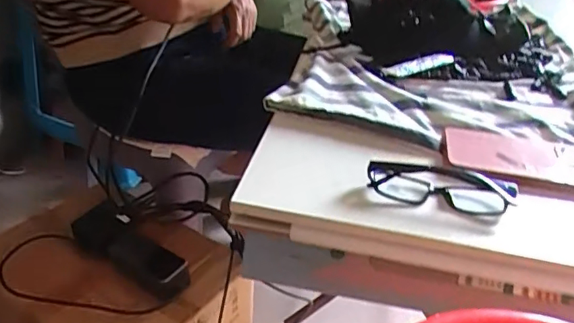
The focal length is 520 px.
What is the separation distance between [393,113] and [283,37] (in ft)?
1.329

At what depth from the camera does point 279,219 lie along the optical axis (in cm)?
46.3

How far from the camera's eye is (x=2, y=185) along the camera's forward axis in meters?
1.258

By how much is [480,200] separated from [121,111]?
73.2cm

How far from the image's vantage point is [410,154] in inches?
21.81

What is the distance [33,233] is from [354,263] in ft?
1.853

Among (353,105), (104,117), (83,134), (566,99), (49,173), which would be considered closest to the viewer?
(353,105)

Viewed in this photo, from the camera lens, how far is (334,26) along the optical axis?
82.6cm

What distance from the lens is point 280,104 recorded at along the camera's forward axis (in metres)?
0.614

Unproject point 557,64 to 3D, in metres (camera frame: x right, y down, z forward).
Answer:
(0.410, -0.147, 0.793)

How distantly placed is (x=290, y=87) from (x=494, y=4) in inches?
23.48

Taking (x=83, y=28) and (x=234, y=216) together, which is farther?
(x=83, y=28)

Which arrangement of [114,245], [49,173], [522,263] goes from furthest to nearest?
1. [49,173]
2. [114,245]
3. [522,263]

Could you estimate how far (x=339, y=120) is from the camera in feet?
1.938

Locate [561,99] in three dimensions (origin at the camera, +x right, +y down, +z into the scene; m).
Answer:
(0.368, -0.082, 0.700)

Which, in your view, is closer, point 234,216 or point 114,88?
point 234,216

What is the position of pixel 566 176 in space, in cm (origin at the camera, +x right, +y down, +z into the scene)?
(28.2, 1.5, 52.8)

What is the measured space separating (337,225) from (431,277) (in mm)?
162

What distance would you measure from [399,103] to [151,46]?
17.67 inches

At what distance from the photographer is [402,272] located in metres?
0.553

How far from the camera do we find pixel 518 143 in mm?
581

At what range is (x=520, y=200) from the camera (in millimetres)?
482

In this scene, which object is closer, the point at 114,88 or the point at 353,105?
the point at 353,105
